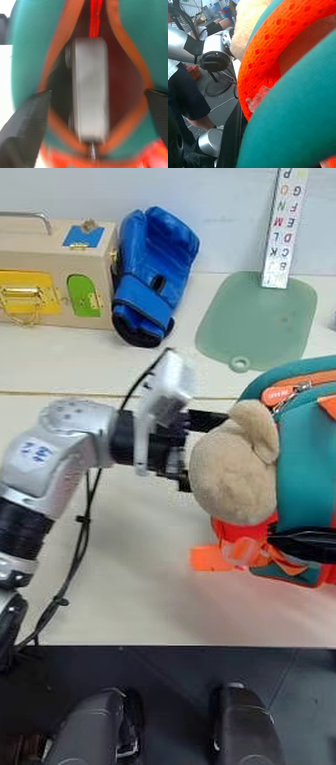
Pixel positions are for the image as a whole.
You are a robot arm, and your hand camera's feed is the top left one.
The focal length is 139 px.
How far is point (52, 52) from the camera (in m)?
0.09
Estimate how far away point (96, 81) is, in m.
0.09
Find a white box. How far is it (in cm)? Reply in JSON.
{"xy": [89, 87], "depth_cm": 9.5}
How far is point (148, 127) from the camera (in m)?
0.10
